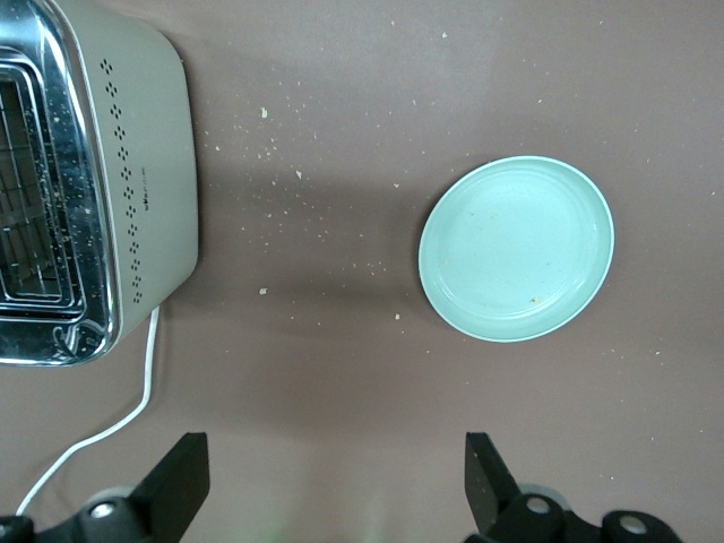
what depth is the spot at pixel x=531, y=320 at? 0.491 metres.
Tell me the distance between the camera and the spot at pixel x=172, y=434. 0.556 metres.
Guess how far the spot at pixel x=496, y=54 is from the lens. 0.402 metres.
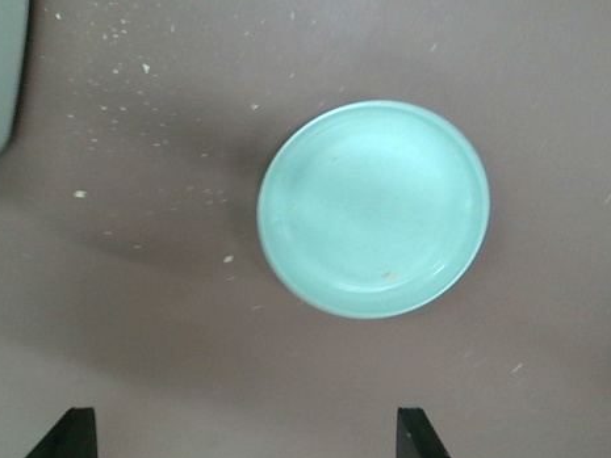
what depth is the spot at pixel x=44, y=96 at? 0.437 metres.
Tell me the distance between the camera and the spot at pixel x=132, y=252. 0.489 metres.
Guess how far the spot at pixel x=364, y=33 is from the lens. 0.422 metres.
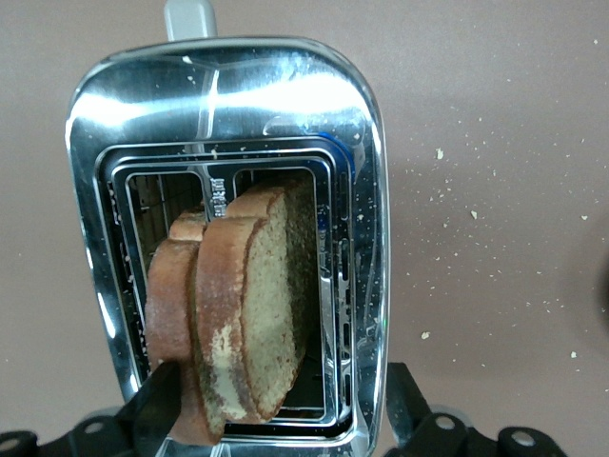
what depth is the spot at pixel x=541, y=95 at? 0.308 metres.
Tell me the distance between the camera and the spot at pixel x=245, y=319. 0.138 metres.
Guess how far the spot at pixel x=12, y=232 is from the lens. 0.392 metres.
